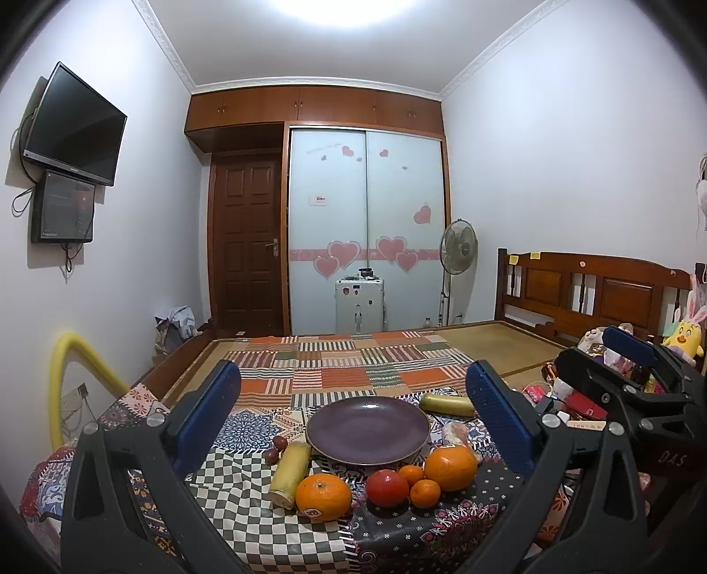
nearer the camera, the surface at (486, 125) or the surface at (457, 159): the surface at (486, 125)
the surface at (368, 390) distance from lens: 920 millimeters
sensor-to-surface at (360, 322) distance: 2041 millimeters
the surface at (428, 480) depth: 248 millimeters
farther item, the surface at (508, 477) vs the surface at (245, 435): the surface at (245, 435)
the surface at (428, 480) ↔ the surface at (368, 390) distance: 689 millimeters
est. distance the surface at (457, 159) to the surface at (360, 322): 1726 millimeters
